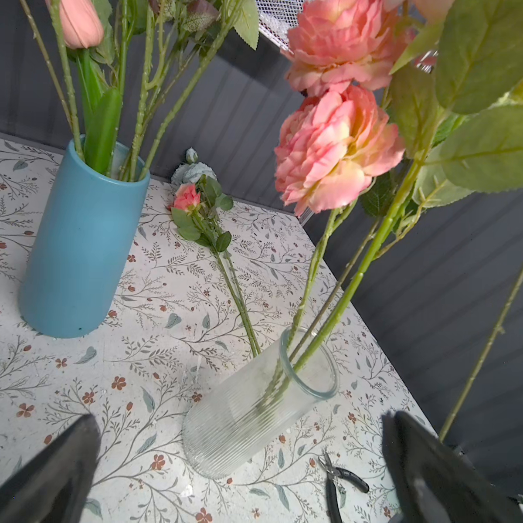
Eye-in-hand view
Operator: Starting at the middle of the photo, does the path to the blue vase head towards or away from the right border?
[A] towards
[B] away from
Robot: B
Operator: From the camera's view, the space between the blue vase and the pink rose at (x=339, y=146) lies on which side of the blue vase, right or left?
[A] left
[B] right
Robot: B
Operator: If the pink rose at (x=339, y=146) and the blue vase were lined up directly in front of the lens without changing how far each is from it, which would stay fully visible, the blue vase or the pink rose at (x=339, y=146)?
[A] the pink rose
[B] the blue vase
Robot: A
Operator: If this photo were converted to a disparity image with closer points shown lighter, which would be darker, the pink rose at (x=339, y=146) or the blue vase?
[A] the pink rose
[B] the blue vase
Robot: B
